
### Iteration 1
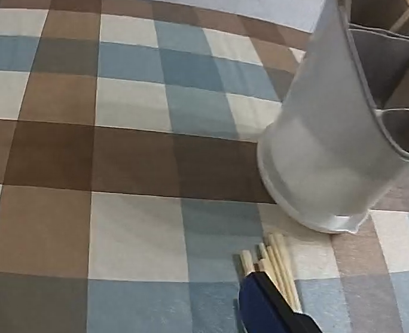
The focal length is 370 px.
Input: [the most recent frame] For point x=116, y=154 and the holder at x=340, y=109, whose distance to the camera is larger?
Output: point x=116, y=154
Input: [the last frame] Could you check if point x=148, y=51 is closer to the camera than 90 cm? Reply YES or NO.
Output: YES

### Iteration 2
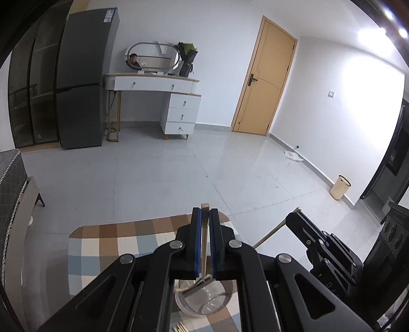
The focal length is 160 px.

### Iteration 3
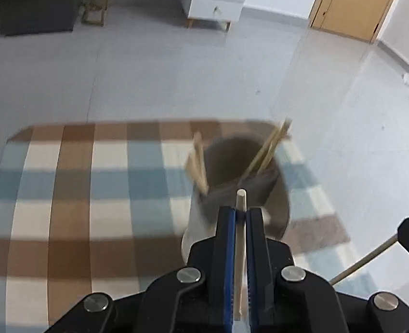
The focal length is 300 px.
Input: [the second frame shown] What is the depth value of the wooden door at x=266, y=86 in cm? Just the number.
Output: 233.2

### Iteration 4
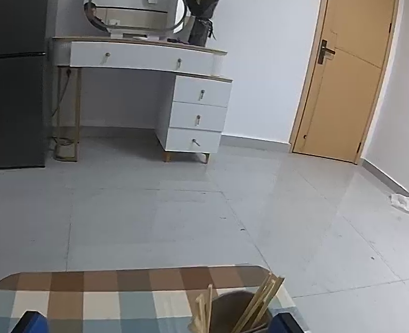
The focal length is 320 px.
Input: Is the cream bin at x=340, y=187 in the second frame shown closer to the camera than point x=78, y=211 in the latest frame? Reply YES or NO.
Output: NO

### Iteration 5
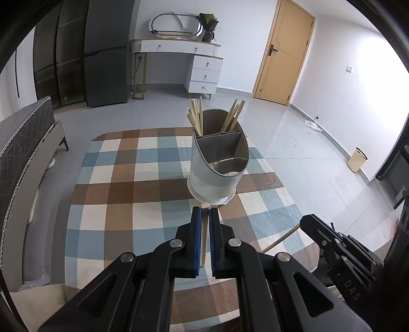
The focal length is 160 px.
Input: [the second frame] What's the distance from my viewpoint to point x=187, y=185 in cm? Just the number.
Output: 123.1
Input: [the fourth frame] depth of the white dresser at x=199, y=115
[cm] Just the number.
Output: 184.7
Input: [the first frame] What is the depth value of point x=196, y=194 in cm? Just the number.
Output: 27.0
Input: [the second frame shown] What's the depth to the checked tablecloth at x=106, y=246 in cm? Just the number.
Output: 36.0
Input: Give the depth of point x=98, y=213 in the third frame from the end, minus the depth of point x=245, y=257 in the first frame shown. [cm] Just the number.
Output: 17.2
